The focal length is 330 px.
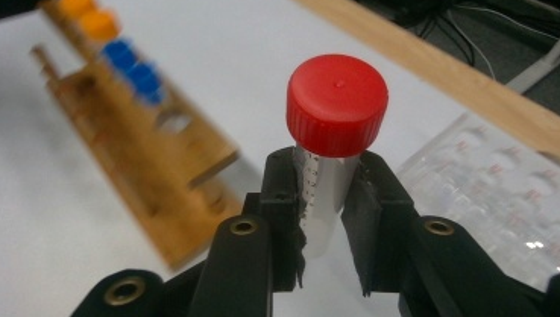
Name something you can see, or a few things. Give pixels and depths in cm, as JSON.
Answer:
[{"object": "tube", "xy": [330, 194], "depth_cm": 8.3}]

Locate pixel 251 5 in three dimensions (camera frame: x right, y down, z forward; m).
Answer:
(-0.039, -0.211, 0.455)

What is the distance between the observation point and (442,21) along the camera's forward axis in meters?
1.59

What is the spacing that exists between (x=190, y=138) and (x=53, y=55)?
296 mm

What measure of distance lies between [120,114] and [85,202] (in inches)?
3.33

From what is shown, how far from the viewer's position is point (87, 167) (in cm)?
28.8

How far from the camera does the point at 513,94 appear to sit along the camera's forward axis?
1.251ft

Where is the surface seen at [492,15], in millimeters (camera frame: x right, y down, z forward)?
(1076, -722, 1627)

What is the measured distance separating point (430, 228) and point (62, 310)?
0.802 feet

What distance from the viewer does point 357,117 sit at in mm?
57

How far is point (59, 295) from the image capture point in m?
0.22

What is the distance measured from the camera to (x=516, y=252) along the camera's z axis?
0.17 m

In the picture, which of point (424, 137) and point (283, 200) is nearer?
point (283, 200)

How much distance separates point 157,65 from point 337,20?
0.26 metres

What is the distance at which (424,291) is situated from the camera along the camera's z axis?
67 millimetres

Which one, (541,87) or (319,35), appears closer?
(319,35)

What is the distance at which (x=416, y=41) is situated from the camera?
444mm

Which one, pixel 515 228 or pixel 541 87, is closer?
pixel 515 228
